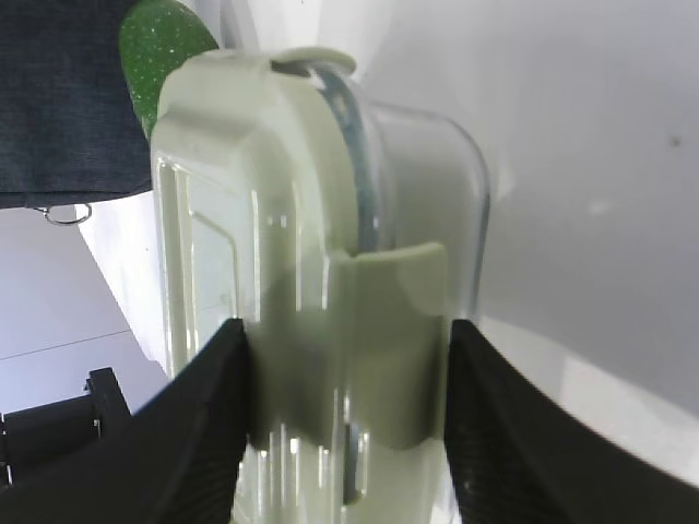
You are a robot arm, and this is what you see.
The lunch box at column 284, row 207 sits 10 cm from the camera.
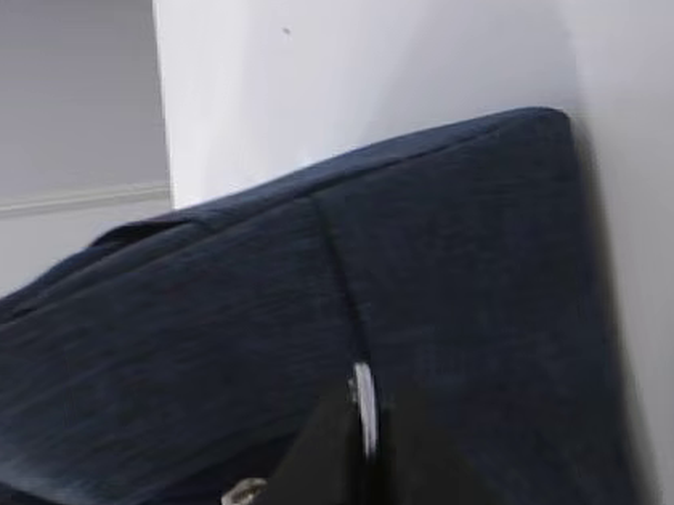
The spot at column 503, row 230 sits 20 cm from the camera.
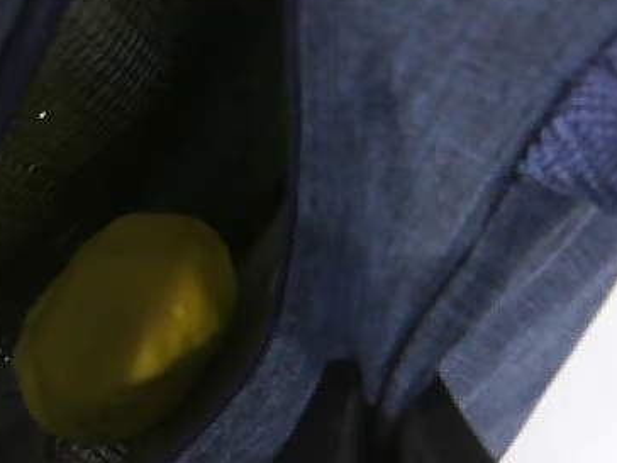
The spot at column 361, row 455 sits 10 cm from the camera.
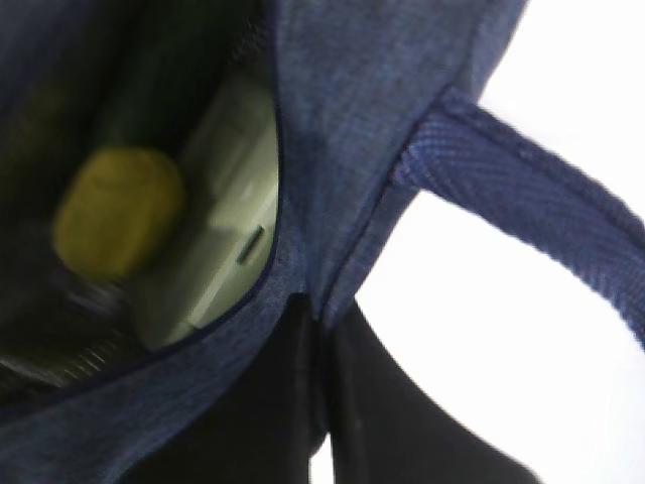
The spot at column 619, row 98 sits 32 cm from the camera.
